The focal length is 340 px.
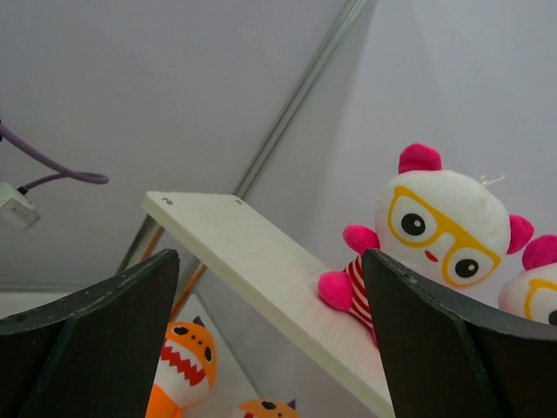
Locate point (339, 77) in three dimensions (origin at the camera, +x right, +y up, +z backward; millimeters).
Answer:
(136, 298, -751)

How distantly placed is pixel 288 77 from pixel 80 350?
2.550 feet

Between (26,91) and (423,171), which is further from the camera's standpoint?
(26,91)

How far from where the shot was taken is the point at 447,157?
0.581 metres

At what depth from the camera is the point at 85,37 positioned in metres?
0.507

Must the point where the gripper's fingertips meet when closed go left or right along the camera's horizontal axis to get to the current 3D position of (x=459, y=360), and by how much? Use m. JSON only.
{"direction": "right", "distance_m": 0.043}

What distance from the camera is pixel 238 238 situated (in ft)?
1.257

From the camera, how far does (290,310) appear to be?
30.7 cm

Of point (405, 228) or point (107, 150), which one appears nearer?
point (405, 228)

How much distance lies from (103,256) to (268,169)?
0.420 meters

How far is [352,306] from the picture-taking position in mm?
365

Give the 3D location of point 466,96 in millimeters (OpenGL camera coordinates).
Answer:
(321, 198, -579)

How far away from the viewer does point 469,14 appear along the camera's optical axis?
59.7 cm

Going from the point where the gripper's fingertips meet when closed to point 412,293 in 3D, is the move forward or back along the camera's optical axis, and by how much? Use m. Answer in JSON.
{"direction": "back", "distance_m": 0.052}

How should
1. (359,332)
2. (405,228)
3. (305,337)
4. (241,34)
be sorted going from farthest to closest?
(241,34)
(359,332)
(405,228)
(305,337)

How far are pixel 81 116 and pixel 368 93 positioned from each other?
0.537 meters

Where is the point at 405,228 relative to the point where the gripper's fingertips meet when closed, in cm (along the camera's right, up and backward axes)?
(12.1, 0.5, -16.6)

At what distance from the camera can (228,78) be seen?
685 millimetres

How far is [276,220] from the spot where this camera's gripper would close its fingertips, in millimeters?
646

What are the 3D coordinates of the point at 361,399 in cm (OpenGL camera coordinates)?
(6.7, -15.0, -27.2)

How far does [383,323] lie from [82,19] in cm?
58.7

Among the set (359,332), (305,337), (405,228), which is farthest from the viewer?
(359,332)

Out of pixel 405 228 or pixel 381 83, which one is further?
pixel 381 83

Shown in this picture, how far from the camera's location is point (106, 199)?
0.666 m

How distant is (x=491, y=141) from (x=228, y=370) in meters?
0.650

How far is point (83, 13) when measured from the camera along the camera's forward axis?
1.606 feet

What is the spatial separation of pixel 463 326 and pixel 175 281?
110 millimetres
